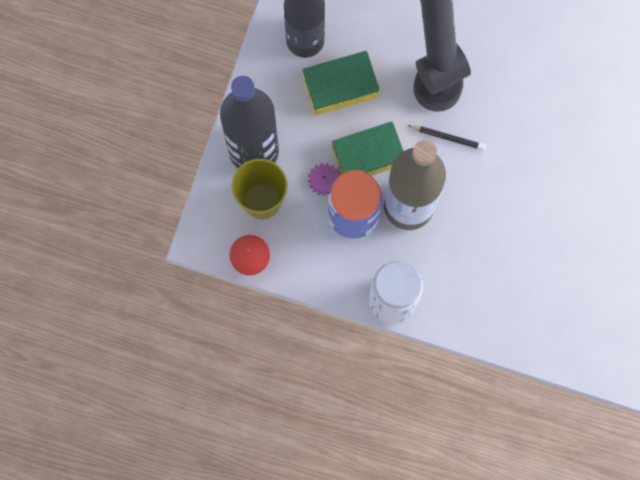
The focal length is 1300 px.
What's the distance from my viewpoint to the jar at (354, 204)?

Roughly 1.82 metres

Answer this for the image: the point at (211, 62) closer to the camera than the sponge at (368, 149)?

No

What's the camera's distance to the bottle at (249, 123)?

Roughly 1.75 metres

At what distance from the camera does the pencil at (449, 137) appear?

Roughly 1.96 metres

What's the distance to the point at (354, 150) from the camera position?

Roughly 1.94 metres

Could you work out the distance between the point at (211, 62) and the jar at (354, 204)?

Roughly 1.24 metres

